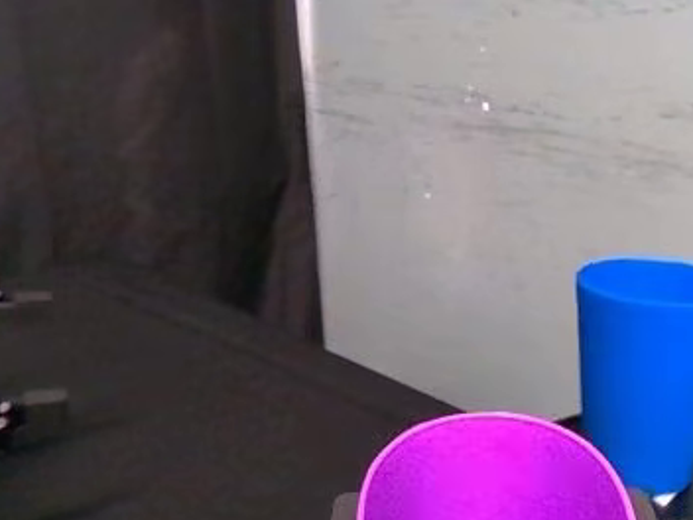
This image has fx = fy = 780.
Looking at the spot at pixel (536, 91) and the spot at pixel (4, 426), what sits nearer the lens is the spot at pixel (4, 426).
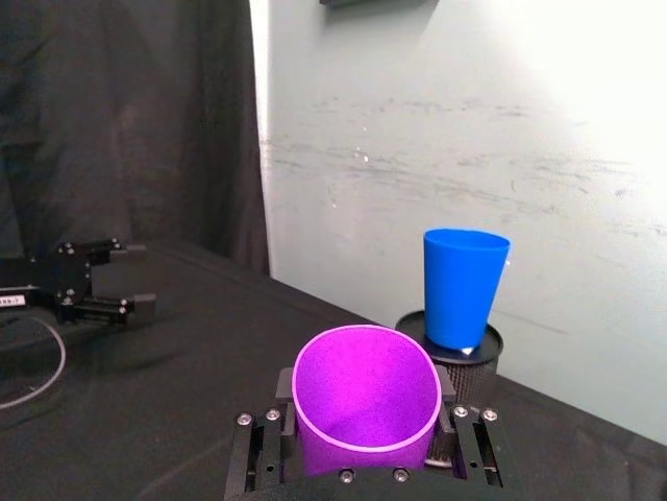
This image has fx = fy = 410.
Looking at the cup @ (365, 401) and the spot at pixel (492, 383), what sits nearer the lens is the cup @ (365, 401).
